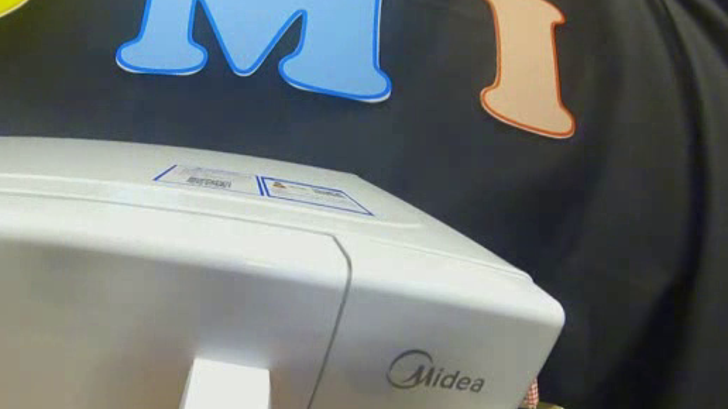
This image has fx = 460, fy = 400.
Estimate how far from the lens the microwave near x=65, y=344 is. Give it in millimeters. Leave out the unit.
85
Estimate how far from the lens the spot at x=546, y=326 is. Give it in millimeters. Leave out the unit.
118
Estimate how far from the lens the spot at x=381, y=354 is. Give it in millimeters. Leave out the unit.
106
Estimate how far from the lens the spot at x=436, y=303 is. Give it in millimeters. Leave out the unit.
107
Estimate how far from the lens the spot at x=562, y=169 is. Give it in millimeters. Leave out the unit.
657
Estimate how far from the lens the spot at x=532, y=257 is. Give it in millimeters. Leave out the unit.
661
